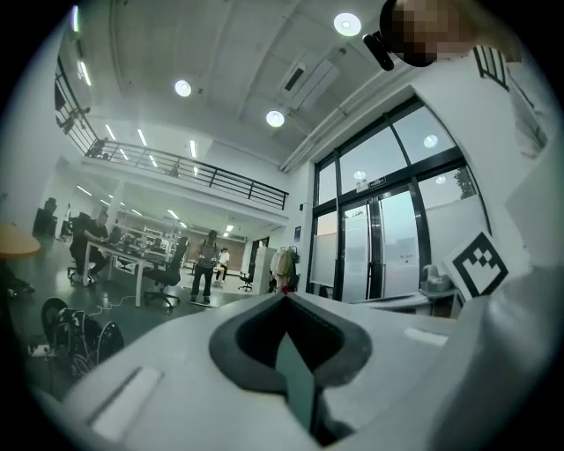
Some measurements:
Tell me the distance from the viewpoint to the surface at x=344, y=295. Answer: 219.3cm.
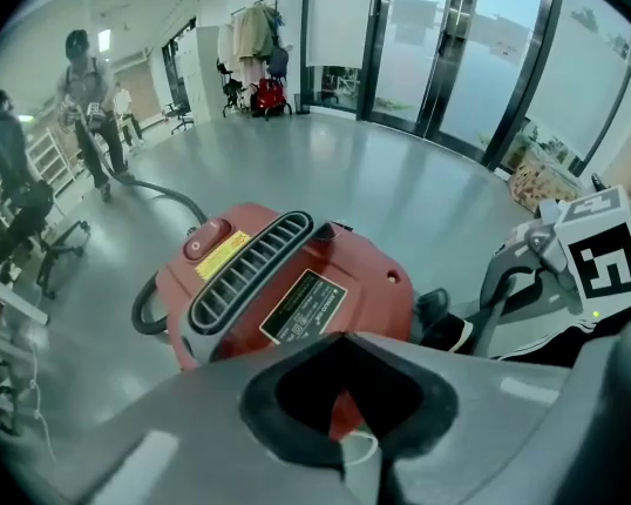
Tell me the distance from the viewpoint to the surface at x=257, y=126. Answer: 162.6cm.
